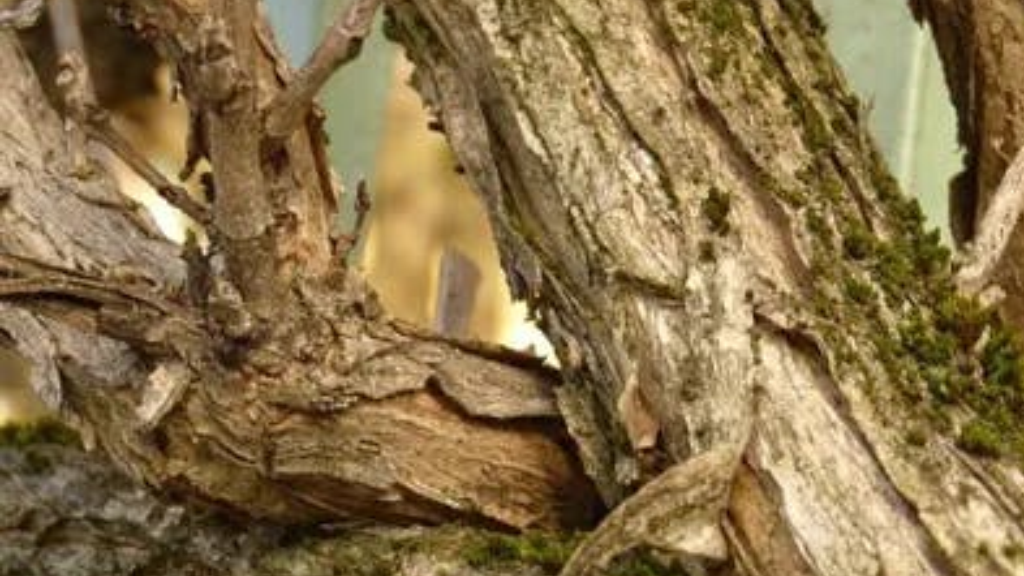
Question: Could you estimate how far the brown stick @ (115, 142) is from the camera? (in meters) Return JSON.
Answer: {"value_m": 0.663}

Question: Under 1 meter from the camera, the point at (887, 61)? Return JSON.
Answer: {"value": true}

